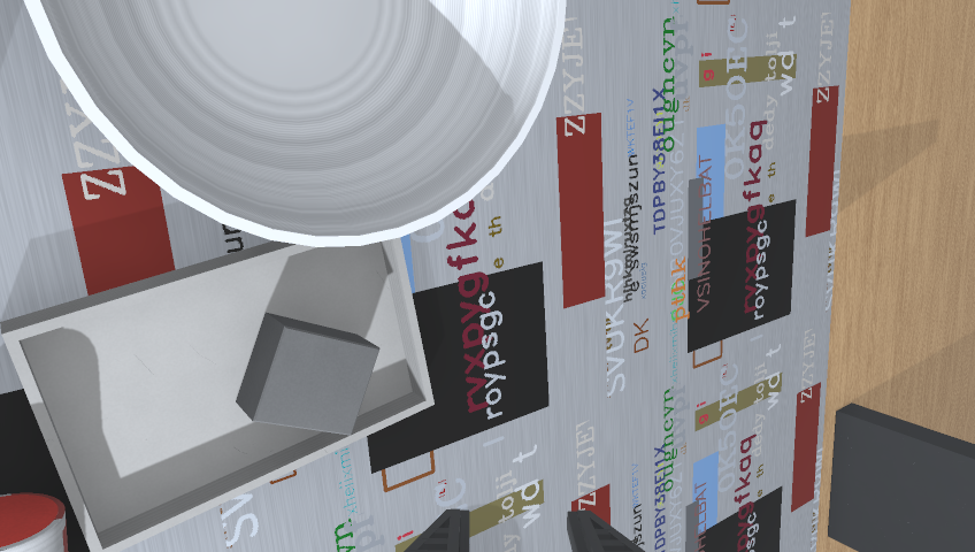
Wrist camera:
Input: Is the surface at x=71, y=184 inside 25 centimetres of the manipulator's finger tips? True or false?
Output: True.
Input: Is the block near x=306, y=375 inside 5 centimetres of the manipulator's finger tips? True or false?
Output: False.
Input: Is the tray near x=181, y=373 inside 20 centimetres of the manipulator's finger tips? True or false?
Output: True.
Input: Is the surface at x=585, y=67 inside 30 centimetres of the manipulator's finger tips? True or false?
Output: True.
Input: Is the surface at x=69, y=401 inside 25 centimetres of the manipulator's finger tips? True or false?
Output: True.
